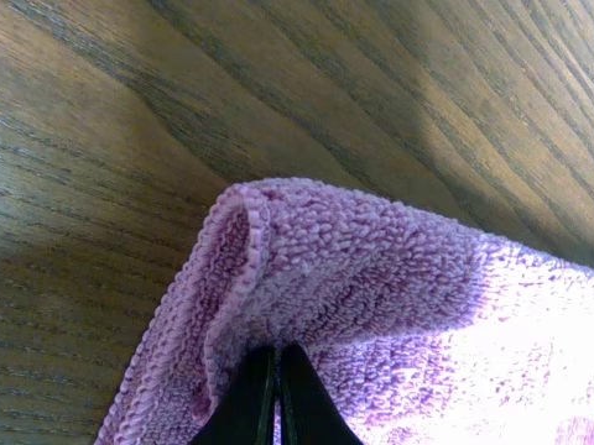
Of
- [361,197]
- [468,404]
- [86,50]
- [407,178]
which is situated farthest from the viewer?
[468,404]

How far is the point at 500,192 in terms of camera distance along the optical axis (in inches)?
5.47

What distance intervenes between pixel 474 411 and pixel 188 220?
0.393 feet

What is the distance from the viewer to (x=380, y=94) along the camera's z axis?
0.343 ft

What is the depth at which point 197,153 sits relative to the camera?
0.273ft

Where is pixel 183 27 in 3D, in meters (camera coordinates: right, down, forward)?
(-0.022, -0.038, 0.076)

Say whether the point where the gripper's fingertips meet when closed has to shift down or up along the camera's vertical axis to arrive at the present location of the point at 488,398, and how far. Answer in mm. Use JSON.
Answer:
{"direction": "down", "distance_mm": 27}

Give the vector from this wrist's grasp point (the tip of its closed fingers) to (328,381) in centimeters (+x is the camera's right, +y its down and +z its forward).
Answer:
(1.5, 0.8, 1.1)

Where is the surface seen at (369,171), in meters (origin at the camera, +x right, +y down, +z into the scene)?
(0.019, -0.014, 0.108)

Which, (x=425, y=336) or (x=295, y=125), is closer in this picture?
(x=295, y=125)

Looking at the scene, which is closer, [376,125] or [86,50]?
[86,50]

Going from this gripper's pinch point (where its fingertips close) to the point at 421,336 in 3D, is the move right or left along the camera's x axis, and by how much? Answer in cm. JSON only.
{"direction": "right", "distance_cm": 4.2}

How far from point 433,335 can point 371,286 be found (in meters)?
0.033

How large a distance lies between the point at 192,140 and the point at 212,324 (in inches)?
1.52

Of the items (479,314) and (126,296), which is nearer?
(126,296)

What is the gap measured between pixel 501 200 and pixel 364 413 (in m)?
0.084

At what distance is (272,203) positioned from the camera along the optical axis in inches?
3.19

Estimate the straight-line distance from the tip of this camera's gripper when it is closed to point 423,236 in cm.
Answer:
4.8

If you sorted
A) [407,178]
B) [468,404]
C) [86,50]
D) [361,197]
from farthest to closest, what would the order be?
[468,404], [407,178], [361,197], [86,50]

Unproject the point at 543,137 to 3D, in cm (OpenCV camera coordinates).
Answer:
(8.6, -3.0, 14.5)

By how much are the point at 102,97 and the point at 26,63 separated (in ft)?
0.041

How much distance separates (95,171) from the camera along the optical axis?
0.242 feet

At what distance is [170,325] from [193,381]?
15 mm

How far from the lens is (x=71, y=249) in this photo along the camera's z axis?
2.93 inches

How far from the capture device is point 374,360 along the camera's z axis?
0.368 feet

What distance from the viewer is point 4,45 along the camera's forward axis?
6.3cm

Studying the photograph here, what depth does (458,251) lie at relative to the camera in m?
0.106
